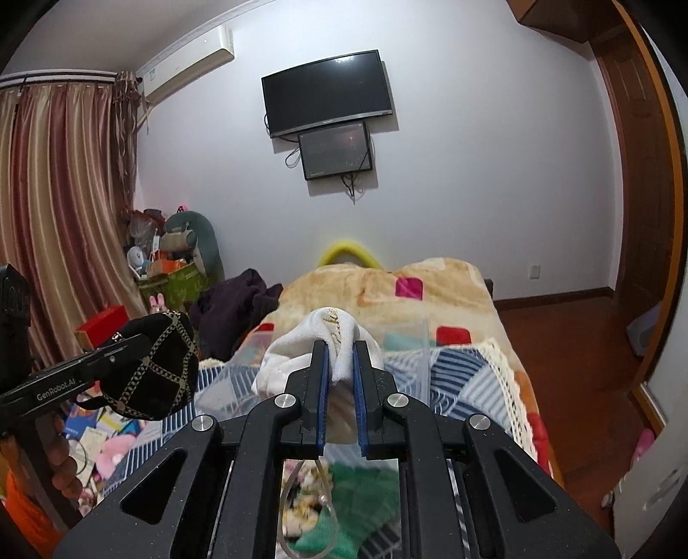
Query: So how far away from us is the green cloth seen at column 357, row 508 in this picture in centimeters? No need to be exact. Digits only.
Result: 17
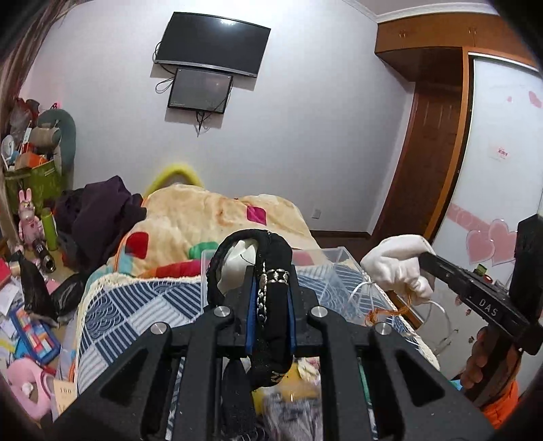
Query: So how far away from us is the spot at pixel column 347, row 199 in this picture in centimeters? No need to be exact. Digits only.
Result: 203
